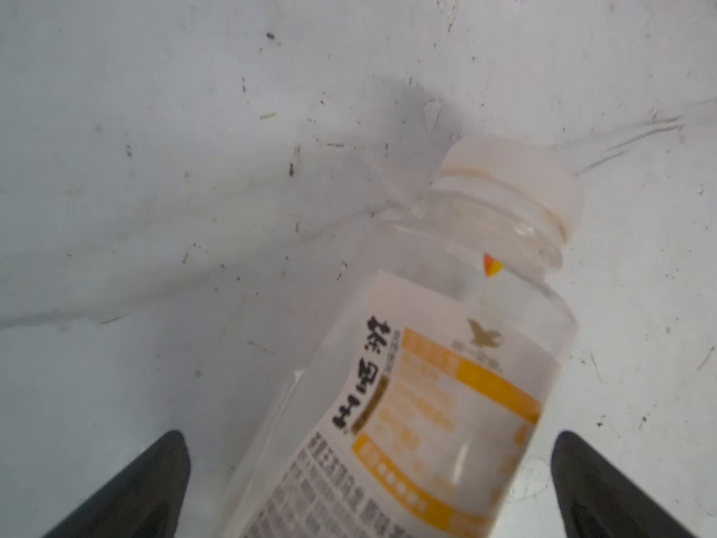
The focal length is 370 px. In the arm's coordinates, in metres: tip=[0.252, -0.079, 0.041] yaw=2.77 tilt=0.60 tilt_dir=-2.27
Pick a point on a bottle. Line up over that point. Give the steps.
Bottle: pixel (378, 469)
Where the gripper would land: (371, 457)
Gap right in the picture ≈ -0.006 m
Gap up in the picture ≈ 0.013 m (measured parallel to the ground, though from here the point appears below the landing spot)
Picture right, in the arm's axes = (cos(yaw), sin(yaw)) = (cos(2.77), sin(2.77)) = (-0.932, 0.363)
Picture up, in the arm's axes = (-sin(yaw), cos(yaw)) = (-0.363, -0.932)
Move = gap right × picture right + gap up × picture up = -0.006 × (-0.932, 0.363) + 0.013 × (-0.363, -0.932) = (0.001, -0.014) m
New position = tip + move = (0.252, -0.079) + (0.001, -0.014) = (0.253, -0.093) m
Distance to move = √(0.001² + (-0.014)²) = 0.014 m
Lined up before the move (within 0.02 m)? 0.014 < 0.02, so yes
